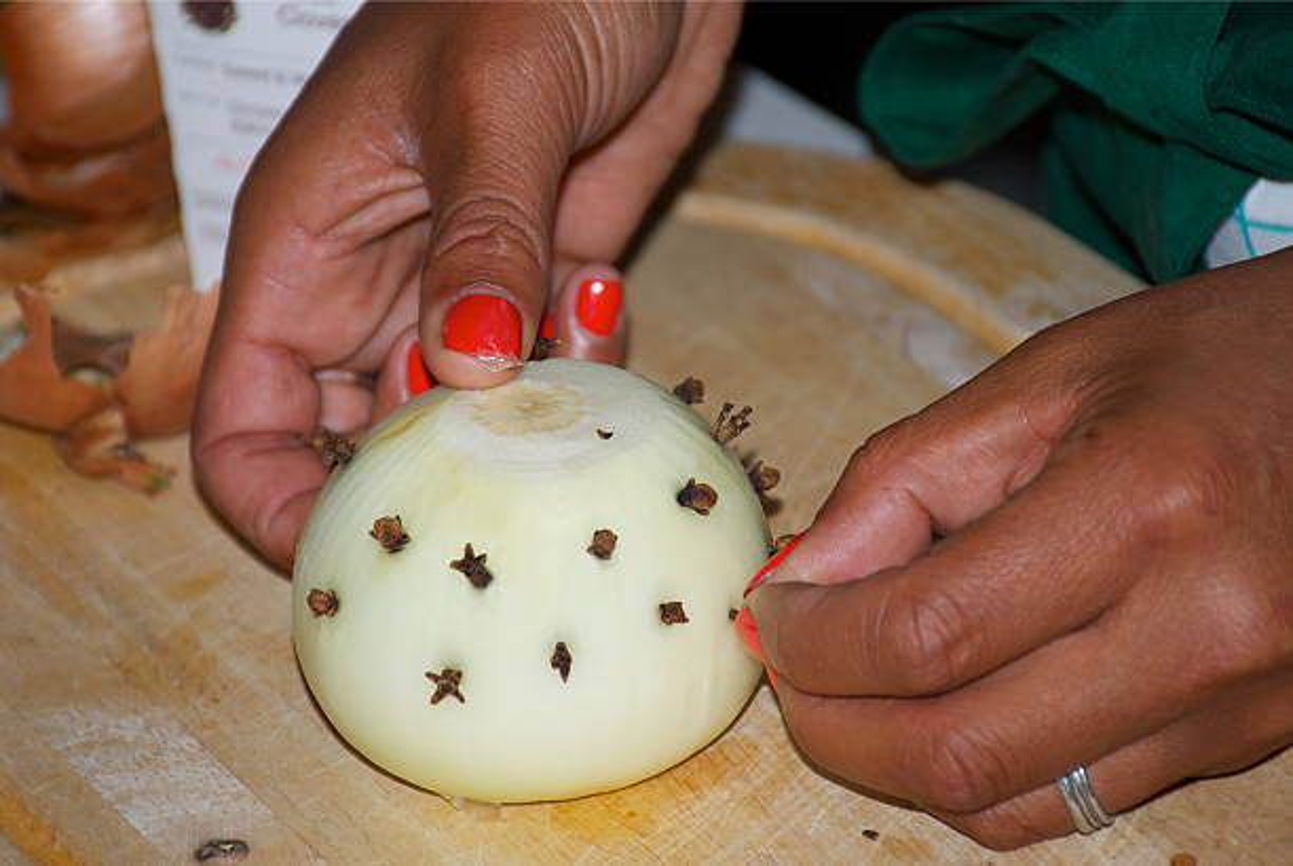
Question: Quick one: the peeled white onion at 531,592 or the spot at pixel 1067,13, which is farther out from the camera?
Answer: The spot at pixel 1067,13

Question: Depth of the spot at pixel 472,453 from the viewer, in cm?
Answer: Approximately 38.5 centimeters

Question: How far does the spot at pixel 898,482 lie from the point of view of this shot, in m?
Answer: Approximately 0.385 meters

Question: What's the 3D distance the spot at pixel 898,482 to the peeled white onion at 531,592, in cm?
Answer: Approximately 6.3 centimeters

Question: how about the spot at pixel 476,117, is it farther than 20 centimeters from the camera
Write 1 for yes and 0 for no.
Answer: 1

